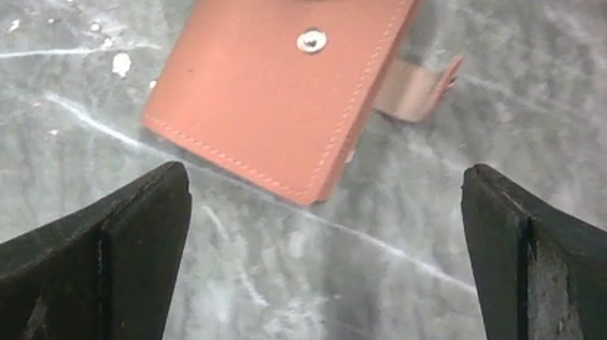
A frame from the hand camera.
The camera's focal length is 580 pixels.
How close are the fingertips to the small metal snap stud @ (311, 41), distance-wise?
6.6 centimeters away.
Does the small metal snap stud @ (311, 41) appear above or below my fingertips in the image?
The small metal snap stud @ (311, 41) appears above the fingertips in the image.
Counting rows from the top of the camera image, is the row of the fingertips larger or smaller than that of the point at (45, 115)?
The row number is larger for the fingertips.
